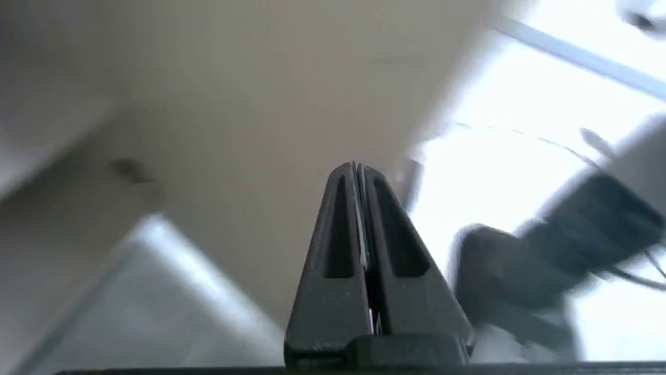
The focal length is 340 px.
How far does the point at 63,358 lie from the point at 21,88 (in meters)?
0.46

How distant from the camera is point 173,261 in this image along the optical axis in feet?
2.45

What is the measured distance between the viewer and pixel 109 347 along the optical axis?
2.033 feet

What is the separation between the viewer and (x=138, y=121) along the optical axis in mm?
490

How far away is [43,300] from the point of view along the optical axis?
55.7 cm

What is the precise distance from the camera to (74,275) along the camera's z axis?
0.60 meters

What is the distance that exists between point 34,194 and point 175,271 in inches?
11.55

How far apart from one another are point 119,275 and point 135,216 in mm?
128

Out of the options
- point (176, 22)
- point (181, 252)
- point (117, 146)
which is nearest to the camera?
point (176, 22)

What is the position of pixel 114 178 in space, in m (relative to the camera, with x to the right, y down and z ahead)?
(-0.415, -0.024, 0.640)

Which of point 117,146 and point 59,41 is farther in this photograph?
point 117,146

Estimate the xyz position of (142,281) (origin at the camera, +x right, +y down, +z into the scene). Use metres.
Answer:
(-0.395, 0.188, 0.696)

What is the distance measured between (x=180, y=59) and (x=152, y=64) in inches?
1.79

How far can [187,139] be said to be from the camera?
1.584ft

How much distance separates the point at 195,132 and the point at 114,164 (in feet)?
0.81

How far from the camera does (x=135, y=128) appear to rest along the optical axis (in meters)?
0.51

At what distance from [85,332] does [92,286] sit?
8.4 cm

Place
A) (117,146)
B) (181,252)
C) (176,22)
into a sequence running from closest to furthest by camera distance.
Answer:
1. (176,22)
2. (117,146)
3. (181,252)

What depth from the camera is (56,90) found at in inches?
17.69

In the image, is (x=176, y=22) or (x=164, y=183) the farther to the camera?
(x=164, y=183)

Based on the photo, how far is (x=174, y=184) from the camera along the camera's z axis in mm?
584

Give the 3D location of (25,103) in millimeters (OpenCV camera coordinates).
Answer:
(-392, -112, 427)

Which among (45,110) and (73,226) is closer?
(45,110)
